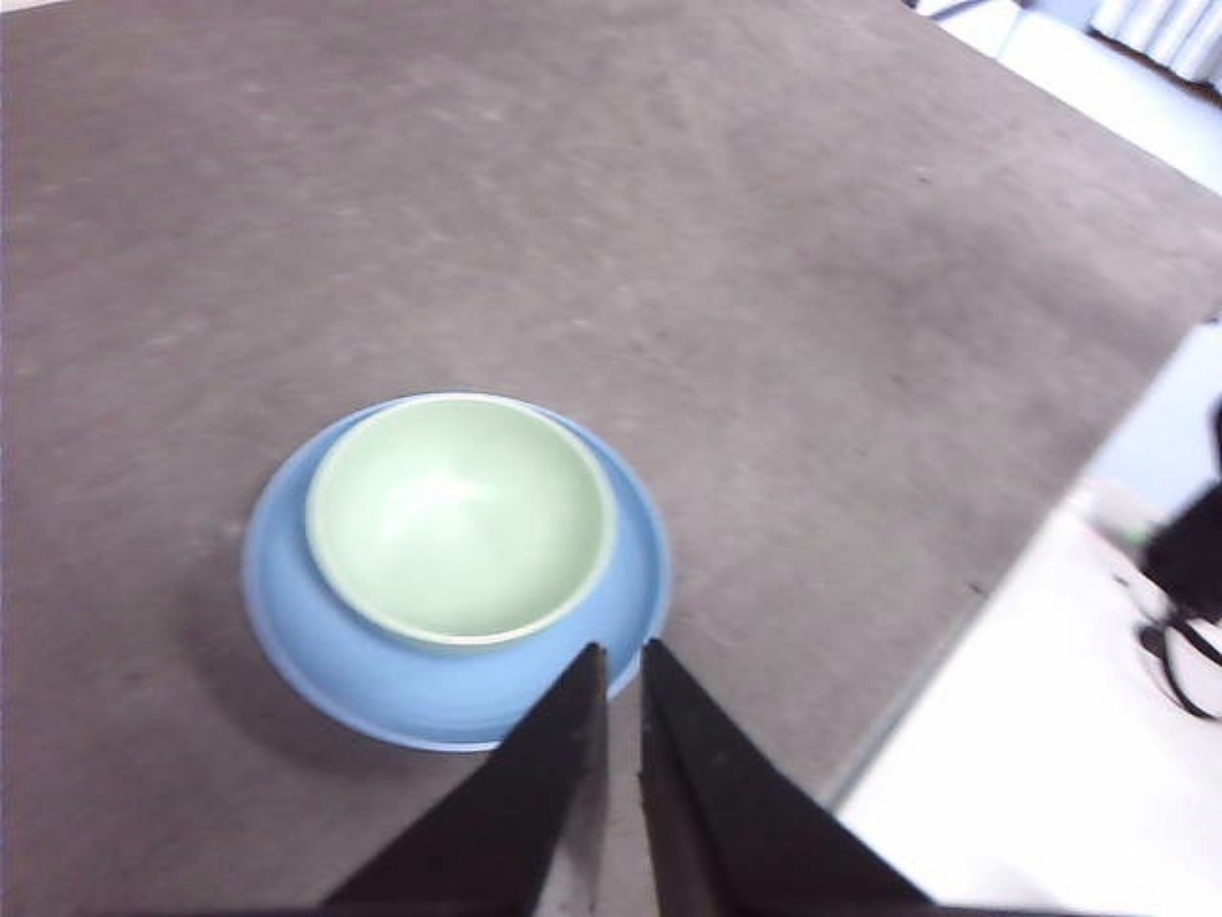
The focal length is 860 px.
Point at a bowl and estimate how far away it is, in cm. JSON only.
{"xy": [461, 514], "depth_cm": 45.1}
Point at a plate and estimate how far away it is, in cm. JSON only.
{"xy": [392, 688], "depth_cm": 38.4}
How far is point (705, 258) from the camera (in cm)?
63.7
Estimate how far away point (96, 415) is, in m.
0.455
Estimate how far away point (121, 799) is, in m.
0.352
